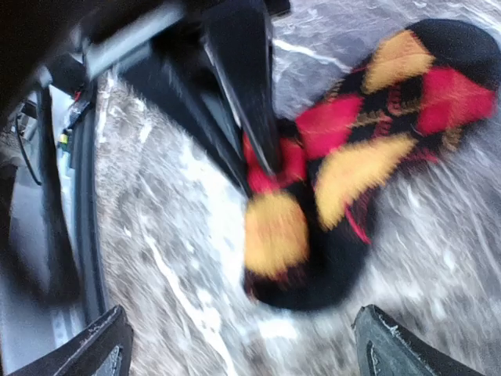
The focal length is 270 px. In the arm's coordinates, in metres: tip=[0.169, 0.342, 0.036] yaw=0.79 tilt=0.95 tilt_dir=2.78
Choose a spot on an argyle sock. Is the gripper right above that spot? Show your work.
Argyle sock: at (402, 107)
Where the gripper would land: (275, 318)
Gap right in the picture ≈ 0.077 m
Gap up in the picture ≈ 0.090 m
Picture right, in the arm's axes = (cos(yaw), sin(yaw)) = (cos(0.79), sin(0.79)) = (0.704, 0.710)
Picture up, in the arm's axes = (-sin(yaw), cos(yaw)) = (-0.710, 0.704)
Move = gap right × picture right + gap up × picture up = 0.077 × (0.704, 0.710) + 0.090 × (-0.710, 0.704) = (-0.010, 0.118) m
Goal = tip + move = (0.169, 0.342) + (-0.010, 0.118) = (0.159, 0.460) m
Length of the move = √((-0.010)² + 0.118²) = 0.118 m
Lined up (within 0.02 m)? 0.118 ≥ 0.02, so no
